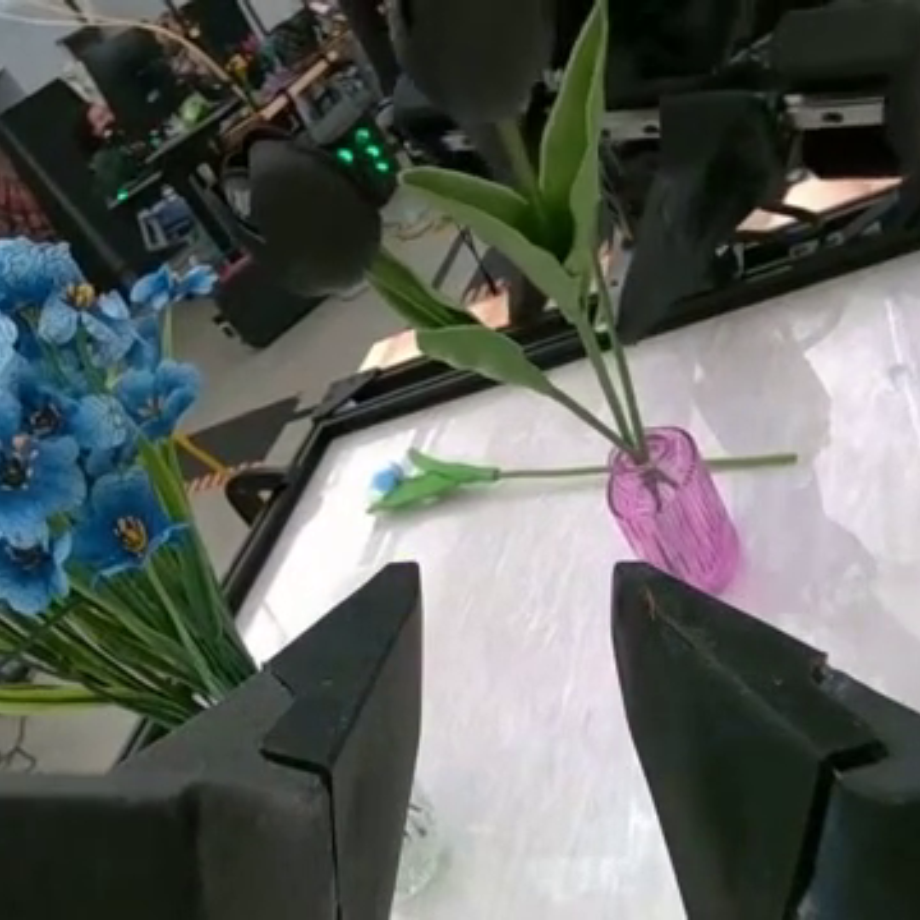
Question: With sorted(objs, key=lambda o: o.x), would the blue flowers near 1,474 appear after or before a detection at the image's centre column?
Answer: before

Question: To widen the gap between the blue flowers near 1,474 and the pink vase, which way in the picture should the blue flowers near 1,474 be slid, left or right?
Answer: left

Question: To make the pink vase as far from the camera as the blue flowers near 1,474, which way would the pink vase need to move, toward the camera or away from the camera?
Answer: toward the camera

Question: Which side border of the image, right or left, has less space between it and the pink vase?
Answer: right

